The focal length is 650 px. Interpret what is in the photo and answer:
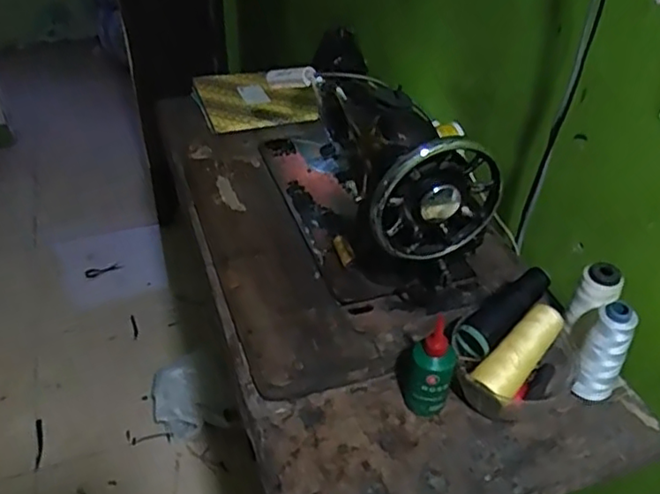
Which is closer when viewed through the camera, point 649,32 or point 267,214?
point 649,32

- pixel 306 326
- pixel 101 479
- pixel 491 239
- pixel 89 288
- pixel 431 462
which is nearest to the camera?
pixel 431 462

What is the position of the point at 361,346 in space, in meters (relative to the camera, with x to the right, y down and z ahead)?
(0.033, 0.105, 0.684)

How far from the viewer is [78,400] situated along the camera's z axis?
1.490 m

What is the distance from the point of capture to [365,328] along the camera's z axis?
700 millimetres

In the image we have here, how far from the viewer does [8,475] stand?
1337 millimetres

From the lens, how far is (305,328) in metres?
0.692

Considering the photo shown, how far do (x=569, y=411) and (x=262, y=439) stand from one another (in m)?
0.306

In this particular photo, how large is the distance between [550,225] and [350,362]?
0.318m

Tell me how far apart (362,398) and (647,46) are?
44.2 centimetres

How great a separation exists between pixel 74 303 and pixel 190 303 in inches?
14.59

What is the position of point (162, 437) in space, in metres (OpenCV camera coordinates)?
(-0.365, 0.415, 1.409)

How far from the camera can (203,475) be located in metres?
1.328

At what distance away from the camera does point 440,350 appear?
597mm

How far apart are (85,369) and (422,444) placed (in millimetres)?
1162

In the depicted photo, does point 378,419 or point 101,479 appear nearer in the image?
point 378,419

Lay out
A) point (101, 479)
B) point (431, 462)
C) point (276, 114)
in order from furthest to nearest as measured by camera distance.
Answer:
point (101, 479) → point (276, 114) → point (431, 462)

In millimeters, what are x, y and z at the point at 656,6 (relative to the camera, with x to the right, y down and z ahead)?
(305, -224, 602)

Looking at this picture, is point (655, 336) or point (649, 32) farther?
point (655, 336)

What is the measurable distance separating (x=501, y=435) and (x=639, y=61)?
1.278 ft

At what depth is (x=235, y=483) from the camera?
1.296 m

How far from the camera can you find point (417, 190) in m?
0.628

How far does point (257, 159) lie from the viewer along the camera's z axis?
948mm
